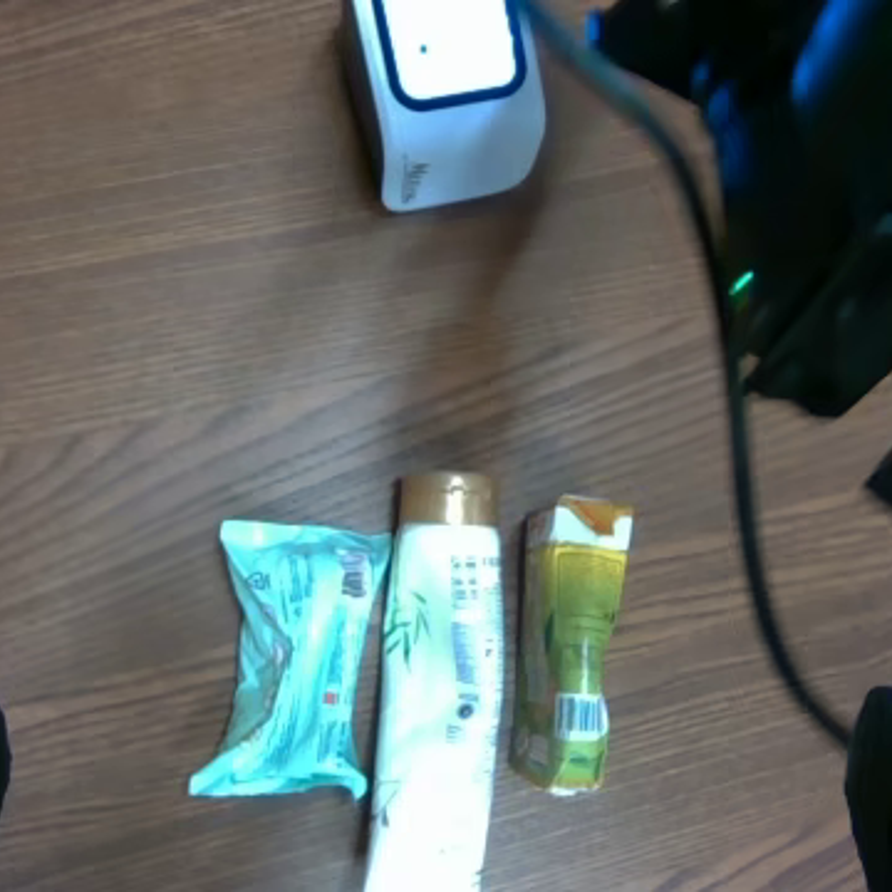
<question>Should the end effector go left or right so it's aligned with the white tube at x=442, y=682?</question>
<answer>right</answer>
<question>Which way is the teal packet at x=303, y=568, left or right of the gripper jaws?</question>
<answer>left</answer>
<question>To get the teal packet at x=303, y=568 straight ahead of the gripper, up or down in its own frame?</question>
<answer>down</answer>
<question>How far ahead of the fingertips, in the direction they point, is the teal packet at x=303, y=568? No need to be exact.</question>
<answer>249mm</answer>
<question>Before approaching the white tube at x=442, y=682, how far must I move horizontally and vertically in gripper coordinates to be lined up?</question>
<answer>right: 12mm, then down: 186mm</answer>
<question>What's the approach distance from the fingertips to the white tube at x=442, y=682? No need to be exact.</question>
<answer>213mm</answer>
